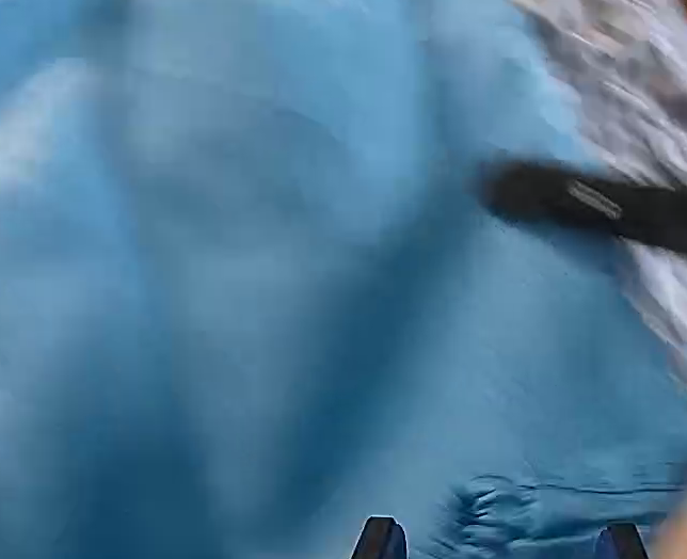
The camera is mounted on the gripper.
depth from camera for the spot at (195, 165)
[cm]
17.7

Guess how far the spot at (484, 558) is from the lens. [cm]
15.2

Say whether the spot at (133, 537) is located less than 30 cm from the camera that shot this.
yep

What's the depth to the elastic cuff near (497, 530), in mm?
156

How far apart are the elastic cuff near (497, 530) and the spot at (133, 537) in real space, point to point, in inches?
3.5

